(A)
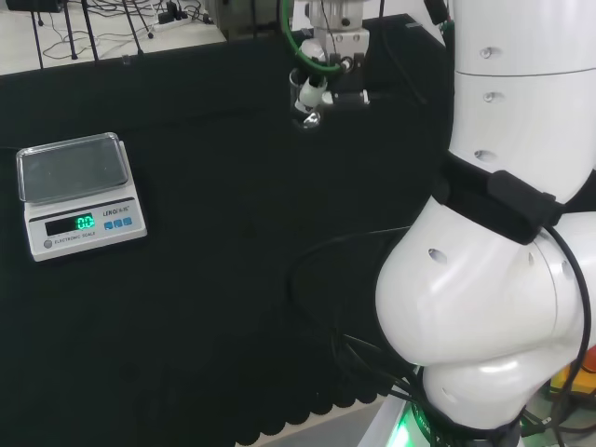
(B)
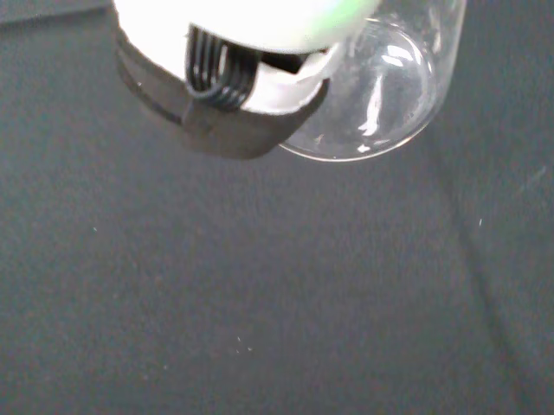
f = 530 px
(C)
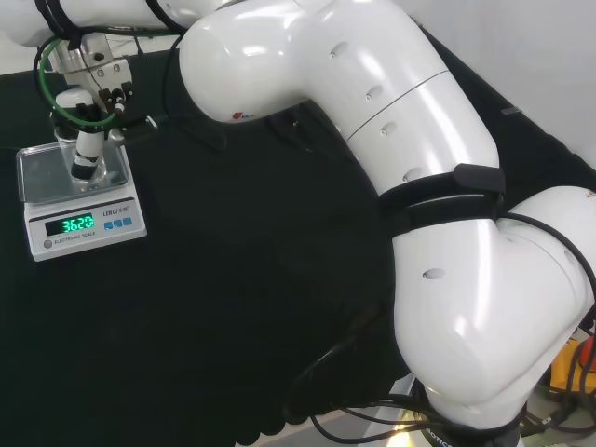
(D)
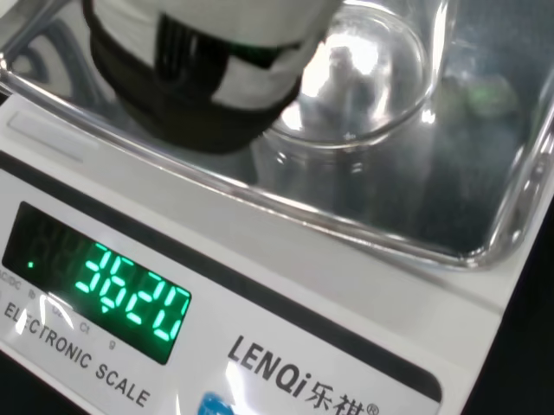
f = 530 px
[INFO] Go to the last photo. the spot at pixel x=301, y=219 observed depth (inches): 6
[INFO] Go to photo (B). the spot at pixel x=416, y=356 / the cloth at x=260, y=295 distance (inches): 3
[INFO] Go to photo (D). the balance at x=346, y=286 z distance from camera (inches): 6
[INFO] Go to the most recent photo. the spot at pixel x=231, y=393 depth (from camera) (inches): 6
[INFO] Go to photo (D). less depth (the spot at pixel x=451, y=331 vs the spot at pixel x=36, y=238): spot at pixel x=451, y=331
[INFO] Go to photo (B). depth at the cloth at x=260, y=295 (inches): 10
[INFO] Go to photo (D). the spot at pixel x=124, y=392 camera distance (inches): 6
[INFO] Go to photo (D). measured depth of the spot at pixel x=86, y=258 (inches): 7
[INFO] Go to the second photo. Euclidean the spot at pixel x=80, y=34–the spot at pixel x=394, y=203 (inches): 9
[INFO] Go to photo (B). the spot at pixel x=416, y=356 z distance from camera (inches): 9
